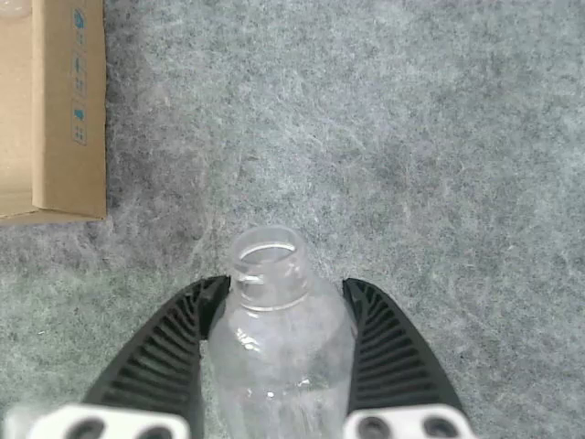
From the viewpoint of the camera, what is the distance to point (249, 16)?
22.6 cm

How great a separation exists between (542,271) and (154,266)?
19.9 centimetres

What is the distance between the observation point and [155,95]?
22.5 cm

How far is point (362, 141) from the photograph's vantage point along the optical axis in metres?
0.219

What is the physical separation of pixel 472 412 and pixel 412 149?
135mm

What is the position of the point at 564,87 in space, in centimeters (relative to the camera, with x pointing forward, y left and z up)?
(21.6, -13.8, 7.0)

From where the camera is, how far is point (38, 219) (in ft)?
0.630

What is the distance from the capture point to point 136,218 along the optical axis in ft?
0.724

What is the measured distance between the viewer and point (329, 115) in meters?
0.220

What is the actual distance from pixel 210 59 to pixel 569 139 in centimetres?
19.3

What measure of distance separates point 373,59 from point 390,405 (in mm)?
188

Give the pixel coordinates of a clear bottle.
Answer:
(279, 358)

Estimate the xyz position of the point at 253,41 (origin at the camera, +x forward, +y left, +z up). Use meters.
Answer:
(0.225, 0.026, 0.097)

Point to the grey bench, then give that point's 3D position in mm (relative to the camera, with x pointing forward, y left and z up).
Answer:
[438,137], at (216, -72, 43)

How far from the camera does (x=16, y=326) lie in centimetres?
21.9

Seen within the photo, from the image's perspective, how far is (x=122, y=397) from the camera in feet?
0.266
